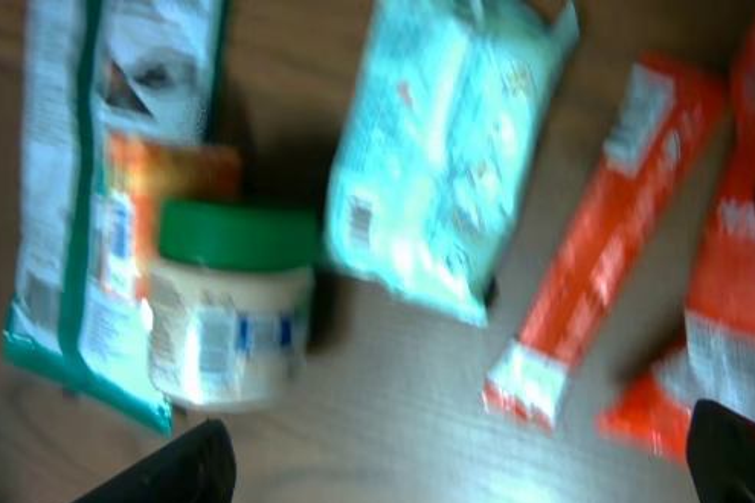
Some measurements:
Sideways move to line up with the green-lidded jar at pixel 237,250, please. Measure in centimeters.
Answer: The arm's lateral step to align the jaws with the green-lidded jar at pixel 237,250 is 8.3 cm left.
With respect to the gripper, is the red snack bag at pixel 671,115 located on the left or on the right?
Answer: The side of the gripper that the red snack bag at pixel 671,115 is on is the right.
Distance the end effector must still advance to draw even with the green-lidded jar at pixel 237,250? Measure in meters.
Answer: The forward distance from the fingertips along the gripper's axis to the green-lidded jar at pixel 237,250 is 0.106 m.
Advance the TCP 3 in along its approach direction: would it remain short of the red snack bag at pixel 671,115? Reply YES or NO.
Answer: YES
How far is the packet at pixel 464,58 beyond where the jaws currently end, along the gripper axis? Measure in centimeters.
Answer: The fingertips would draw even with the packet at pixel 464,58 after a forward move of 13.2 cm.
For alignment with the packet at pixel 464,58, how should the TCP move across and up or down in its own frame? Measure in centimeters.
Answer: In the tool frame, pointing the fingers straight at the packet at pixel 464,58 calls for a shift of 0.5 cm right and 6.7 cm up.
